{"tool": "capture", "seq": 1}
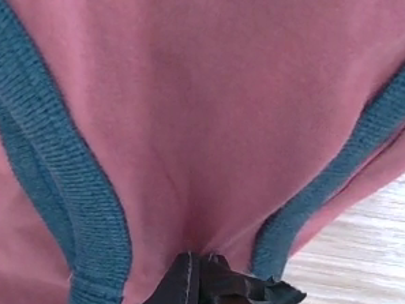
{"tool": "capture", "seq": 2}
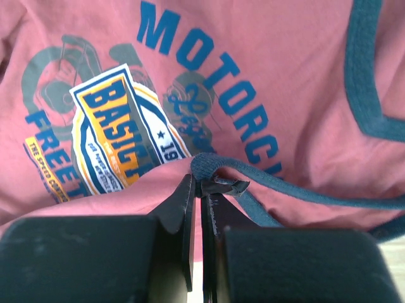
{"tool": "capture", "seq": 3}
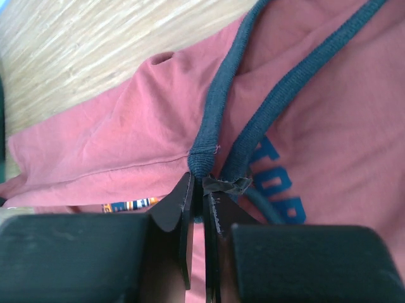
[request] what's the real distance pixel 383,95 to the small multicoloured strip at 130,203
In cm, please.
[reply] 22.7cm
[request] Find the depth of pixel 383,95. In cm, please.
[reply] 13.7cm
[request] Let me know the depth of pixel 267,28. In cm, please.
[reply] 16.3cm
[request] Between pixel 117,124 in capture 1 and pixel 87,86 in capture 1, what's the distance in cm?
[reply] 1.3cm
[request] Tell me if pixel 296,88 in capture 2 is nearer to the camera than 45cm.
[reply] Yes
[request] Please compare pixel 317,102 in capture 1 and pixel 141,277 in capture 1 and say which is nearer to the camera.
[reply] Pixel 317,102 in capture 1
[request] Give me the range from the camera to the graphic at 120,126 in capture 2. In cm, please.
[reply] 22.3cm
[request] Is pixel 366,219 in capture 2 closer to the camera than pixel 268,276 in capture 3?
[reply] No
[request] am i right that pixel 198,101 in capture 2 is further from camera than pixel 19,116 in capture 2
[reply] No
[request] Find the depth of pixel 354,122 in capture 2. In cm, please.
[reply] 18.3cm
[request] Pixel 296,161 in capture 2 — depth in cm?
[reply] 20.3cm
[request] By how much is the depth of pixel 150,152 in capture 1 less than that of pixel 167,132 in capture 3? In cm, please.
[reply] 5.0cm
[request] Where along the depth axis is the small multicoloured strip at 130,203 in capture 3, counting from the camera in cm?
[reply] 25.4cm
